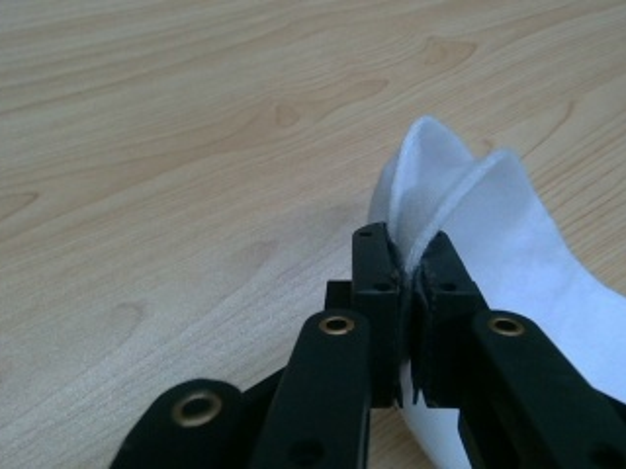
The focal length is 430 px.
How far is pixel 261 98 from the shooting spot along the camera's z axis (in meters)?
0.206

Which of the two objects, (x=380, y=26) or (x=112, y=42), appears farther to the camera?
(x=380, y=26)

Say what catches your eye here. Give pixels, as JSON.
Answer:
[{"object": "white sock", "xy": [527, 264]}]

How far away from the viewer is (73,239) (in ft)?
0.536

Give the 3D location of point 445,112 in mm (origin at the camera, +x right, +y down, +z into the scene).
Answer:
(67, -62, 208)

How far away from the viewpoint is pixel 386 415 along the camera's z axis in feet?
0.443

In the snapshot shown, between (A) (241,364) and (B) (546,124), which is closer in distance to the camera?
(A) (241,364)

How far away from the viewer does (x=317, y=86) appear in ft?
0.696

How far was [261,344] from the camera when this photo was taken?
0.478ft

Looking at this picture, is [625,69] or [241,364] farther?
[625,69]

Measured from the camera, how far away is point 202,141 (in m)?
0.191

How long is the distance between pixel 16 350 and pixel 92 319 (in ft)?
0.074

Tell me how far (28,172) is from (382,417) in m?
0.163

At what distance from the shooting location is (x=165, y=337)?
0.480 ft

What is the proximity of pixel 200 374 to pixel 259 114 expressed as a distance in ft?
0.387

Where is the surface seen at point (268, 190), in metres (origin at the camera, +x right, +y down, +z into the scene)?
(-0.018, -0.018, 0.178)

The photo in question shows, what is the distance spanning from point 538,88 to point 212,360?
0.214 meters

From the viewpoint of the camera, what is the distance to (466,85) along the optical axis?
220mm
